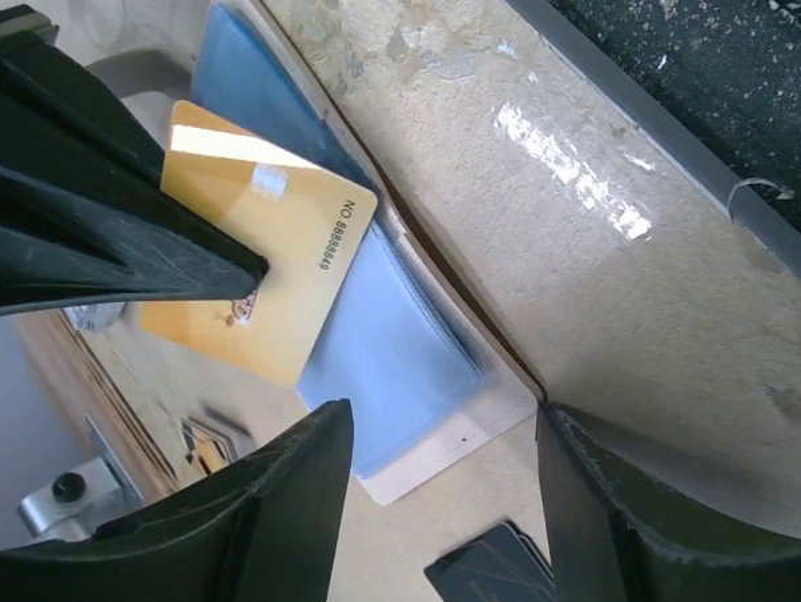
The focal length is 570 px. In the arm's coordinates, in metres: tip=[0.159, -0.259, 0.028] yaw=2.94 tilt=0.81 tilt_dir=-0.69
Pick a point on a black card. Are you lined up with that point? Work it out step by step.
Black card: at (494, 582)
Spot straight below the gripper: (489, 388)
Error right in the picture: about 0.004 m
Error up in the picture: about -0.077 m
Picture right, in the arm's axes = (cos(yaw), sin(yaw)) = (cos(2.94), sin(2.94)) = (-0.980, 0.200)
Picture up, in the arm's axes = (-sin(yaw), cos(yaw)) = (-0.200, -0.980)
Move = error right * picture right + error up * picture up = 0.004 * (-0.980, 0.200) + (-0.077) * (-0.200, -0.980) = (0.011, 0.076) m
New position = tip + move = (0.159, -0.259) + (0.011, 0.076) = (0.170, -0.183) m
Length of the move = sqrt(0.011^2 + 0.076^2) = 0.077 m
Lined up (within 0.02 m)? 0.077 >= 0.02, so no
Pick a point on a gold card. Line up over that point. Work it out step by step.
Gold card: at (293, 212)
Spot straight below the gripper: (489, 388)
Error right in the picture: about -0.053 m
Error up in the picture: about 0.044 m
Picture right, in the arm's axes = (cos(yaw), sin(yaw)) = (cos(2.94), sin(2.94)) = (-0.980, 0.200)
Picture up, in the arm's axes = (-sin(yaw), cos(yaw)) = (-0.200, -0.980)
Move = error right * picture right + error up * picture up = -0.053 * (-0.980, 0.200) + 0.044 * (-0.200, -0.980) = (0.043, -0.054) m
New position = tip + move = (0.159, -0.259) + (0.043, -0.054) = (0.202, -0.313) m
Length of the move = sqrt(0.043^2 + (-0.054)^2) = 0.069 m
Lined up already (within 0.02 m)? 0.069 >= 0.02, so no
